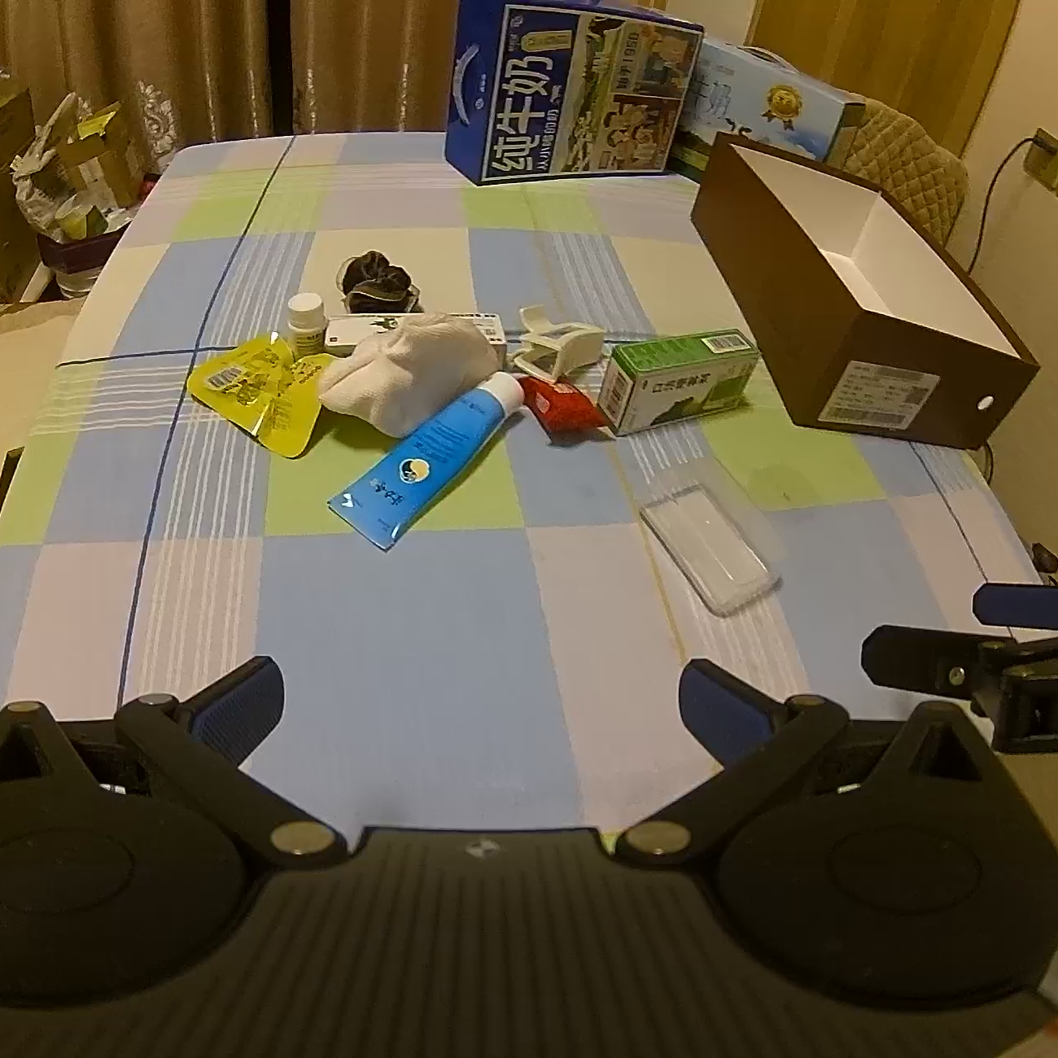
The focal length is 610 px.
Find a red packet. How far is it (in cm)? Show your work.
Position in the image: (561, 405)
Endpoints: (538, 419), (578, 389)
Span in pixels = sqrt((578 - 538)^2 + (419 - 389)^2) = 50 px
True span ≈ 3.3 cm
Depth = focal length * true span / span in pixels = 610 * 3.3 / 50 = 40.3 cm
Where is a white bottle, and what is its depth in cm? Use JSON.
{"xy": [308, 321], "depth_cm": 39.0}
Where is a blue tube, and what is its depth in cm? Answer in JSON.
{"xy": [404, 483], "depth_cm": 35.0}
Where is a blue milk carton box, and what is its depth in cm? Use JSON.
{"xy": [566, 86], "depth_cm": 53.3}
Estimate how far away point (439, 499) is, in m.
0.35
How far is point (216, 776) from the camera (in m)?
0.07
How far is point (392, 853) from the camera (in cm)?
5.8
